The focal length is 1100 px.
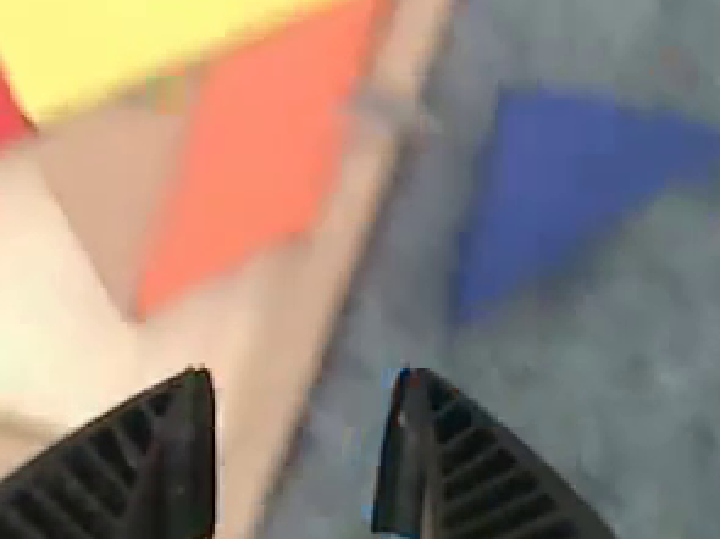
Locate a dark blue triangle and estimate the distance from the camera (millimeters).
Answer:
[567,171], 227 millimeters

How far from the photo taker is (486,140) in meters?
0.23

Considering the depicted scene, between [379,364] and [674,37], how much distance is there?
9.3cm

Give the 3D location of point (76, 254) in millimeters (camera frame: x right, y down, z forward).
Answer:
(-54, -3, 207)

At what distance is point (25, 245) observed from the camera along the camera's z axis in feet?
0.67

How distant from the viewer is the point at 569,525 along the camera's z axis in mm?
105

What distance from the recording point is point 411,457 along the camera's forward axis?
0.12m

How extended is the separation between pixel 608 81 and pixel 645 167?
19 millimetres

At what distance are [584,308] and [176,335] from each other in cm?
8.3

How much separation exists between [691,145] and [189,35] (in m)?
0.11

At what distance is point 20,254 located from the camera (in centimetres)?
20.5

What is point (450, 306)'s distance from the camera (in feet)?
0.73

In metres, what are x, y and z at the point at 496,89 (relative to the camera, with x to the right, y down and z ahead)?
(0.028, -0.037, 0.226)

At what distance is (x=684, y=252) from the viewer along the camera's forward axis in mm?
235

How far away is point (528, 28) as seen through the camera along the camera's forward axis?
0.747 feet
